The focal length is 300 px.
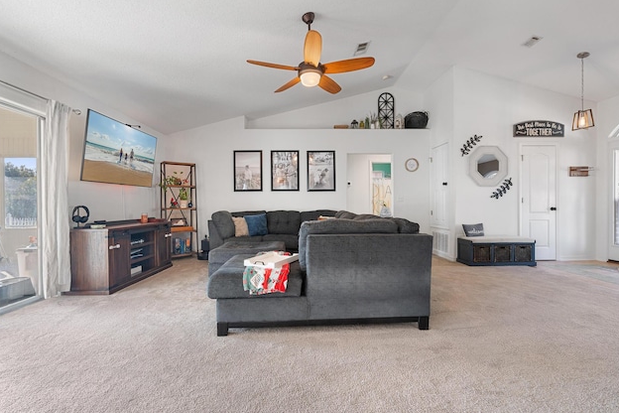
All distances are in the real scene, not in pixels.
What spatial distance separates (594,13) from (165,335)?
18.0ft

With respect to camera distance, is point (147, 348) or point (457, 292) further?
point (457, 292)

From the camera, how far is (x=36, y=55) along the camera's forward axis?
2.88 meters

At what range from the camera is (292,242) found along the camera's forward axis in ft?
17.0

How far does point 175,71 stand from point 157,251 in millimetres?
2560

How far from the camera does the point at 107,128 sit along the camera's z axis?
12.5 ft

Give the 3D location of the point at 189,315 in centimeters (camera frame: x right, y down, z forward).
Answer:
(-109, 99, 273)

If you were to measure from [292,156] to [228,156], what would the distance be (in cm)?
130

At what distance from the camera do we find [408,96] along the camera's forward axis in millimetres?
6732

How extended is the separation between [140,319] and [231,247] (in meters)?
1.52

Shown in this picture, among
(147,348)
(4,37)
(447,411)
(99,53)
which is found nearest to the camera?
(447,411)

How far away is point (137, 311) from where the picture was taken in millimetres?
2843

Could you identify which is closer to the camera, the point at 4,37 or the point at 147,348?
the point at 147,348

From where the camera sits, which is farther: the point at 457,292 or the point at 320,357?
the point at 457,292

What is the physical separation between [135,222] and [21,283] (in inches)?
57.1

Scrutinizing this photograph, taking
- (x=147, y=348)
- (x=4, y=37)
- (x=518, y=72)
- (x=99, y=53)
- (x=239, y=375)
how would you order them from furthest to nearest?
(x=518, y=72) > (x=99, y=53) > (x=4, y=37) > (x=147, y=348) > (x=239, y=375)

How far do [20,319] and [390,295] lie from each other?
3229mm

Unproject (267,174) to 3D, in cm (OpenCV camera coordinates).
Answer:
(-87, -66, 620)

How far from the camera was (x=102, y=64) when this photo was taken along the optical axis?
3213mm

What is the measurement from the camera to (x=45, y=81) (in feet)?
10.7

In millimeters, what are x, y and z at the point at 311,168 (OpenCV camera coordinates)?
(47, -794, 6271)

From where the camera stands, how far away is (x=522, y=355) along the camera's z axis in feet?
6.53

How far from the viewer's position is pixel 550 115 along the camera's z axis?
5.37m
